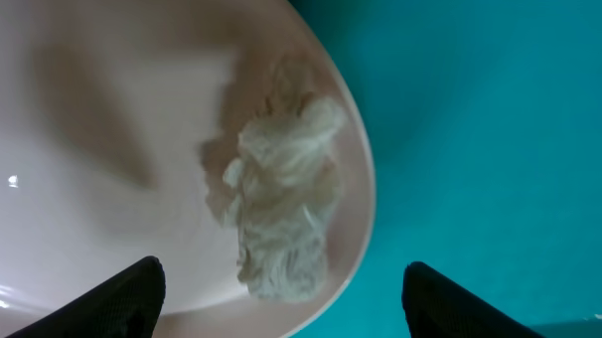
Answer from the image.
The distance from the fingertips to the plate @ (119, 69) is 7.2 centimeters.
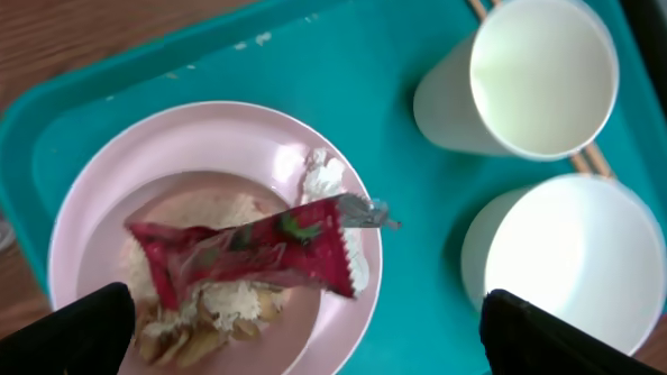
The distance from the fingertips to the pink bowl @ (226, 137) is 14.3 centimeters.
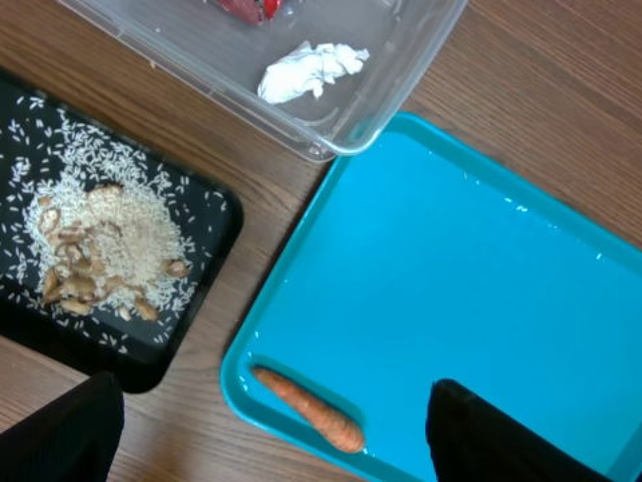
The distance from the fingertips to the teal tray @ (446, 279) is 33.5 centimeters.
